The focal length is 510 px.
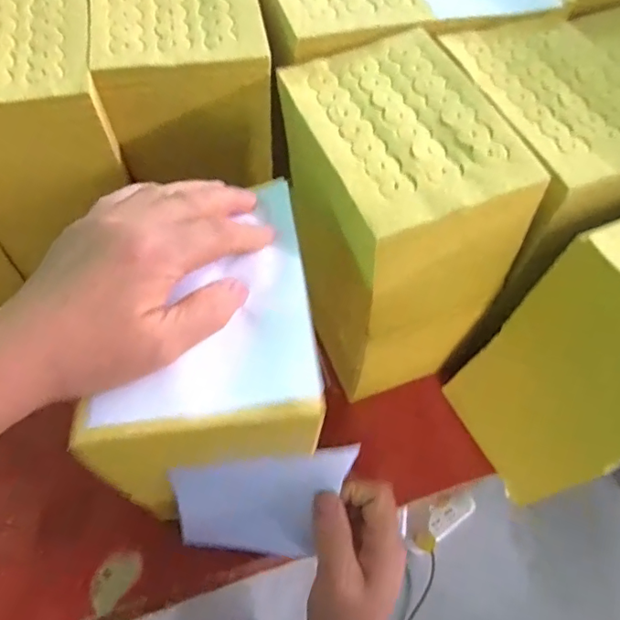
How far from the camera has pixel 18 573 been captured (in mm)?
383

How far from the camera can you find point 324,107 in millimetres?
337

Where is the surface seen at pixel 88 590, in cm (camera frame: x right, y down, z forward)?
(-16.6, 20.9, 38.0)

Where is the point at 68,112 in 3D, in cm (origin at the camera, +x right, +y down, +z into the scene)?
(-15.7, -12.8, 33.0)

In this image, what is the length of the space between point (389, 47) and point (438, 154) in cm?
10.8

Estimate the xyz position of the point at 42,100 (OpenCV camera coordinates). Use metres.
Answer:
(-0.166, -0.130, 0.316)

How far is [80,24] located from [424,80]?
0.239 meters

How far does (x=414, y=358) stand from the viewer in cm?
44.4

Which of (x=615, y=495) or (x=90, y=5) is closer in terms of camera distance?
(x=90, y=5)

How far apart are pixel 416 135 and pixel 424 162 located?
24mm

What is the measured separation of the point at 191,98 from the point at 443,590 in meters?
1.295

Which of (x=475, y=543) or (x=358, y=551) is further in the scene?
(x=475, y=543)

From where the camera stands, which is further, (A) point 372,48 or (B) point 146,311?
(A) point 372,48

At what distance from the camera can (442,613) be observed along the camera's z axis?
4.028ft

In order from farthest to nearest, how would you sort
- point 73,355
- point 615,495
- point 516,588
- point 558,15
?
point 615,495
point 516,588
point 558,15
point 73,355

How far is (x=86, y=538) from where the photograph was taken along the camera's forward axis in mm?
397

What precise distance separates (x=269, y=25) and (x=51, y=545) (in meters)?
0.422

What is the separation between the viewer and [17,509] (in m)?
0.404

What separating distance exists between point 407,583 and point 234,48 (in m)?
1.209

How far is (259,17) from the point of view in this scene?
36.1 centimetres

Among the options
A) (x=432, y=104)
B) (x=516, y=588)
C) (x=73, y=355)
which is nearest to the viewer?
(x=73, y=355)

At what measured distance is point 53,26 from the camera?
34.7 centimetres

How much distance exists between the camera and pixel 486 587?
119.7 centimetres
